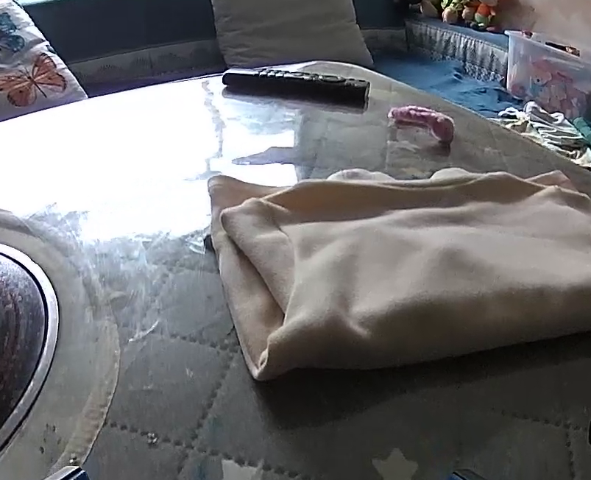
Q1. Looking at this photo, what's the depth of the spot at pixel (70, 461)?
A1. 184 millimetres, roughly.

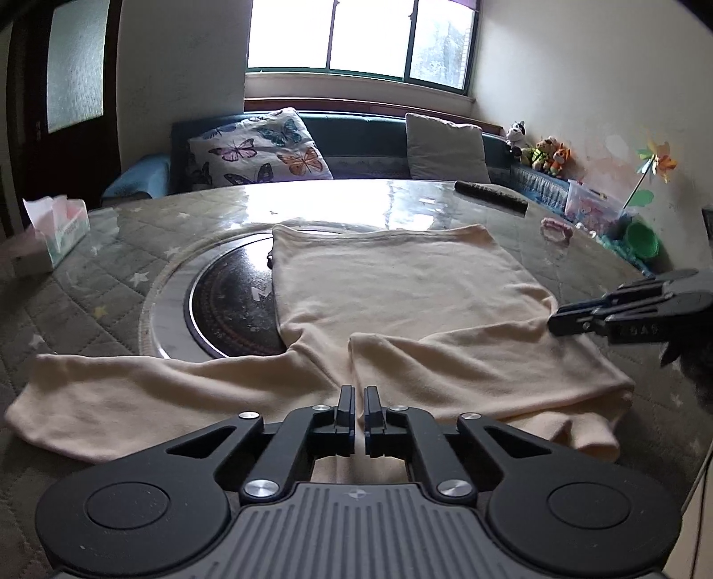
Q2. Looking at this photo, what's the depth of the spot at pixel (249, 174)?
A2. 1331 millimetres, roughly.

